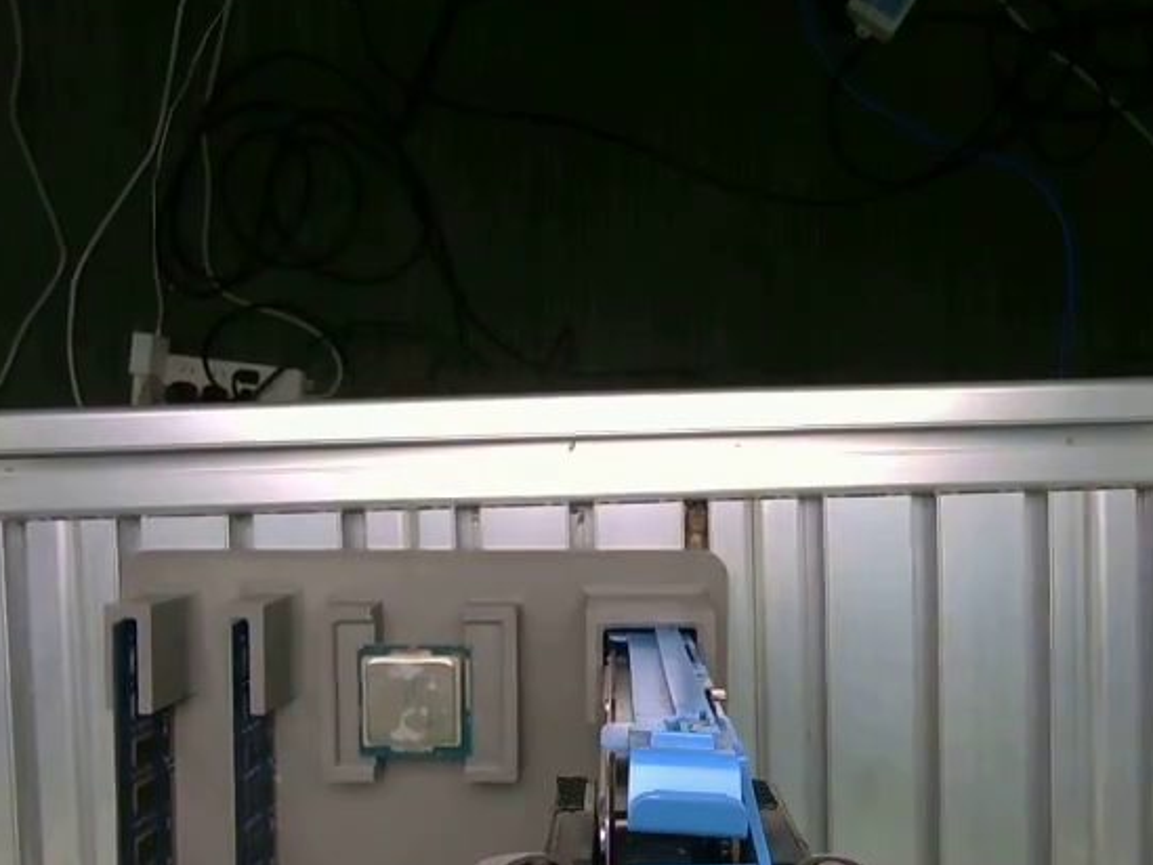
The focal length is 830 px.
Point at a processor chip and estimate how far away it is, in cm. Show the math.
Location: (412, 685)
Endpoints: (413, 647), (413, 754)
Apparent span = 754 - 647 = 107 px
Actual span ~ 3.5 cm
Distance from the camera = focal length * actual span / apparent span = 830 * 3.5 / 107 = 27.1 cm
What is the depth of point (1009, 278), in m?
1.12
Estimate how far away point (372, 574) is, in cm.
28.3
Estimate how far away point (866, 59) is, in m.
1.11
